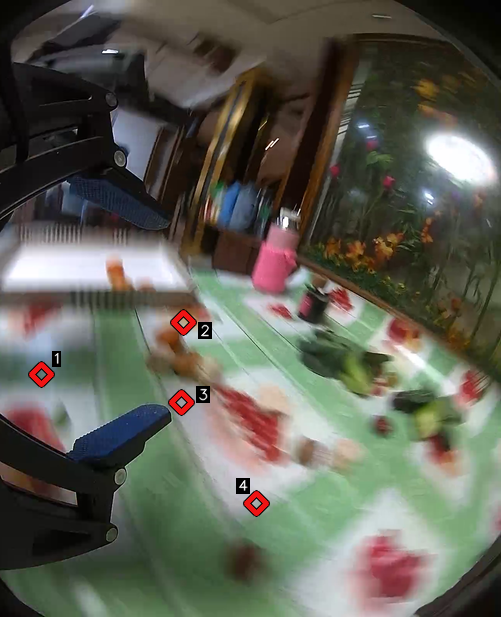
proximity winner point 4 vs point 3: point 4
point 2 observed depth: 311 mm
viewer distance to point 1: 152 mm
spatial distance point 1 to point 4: 202 mm
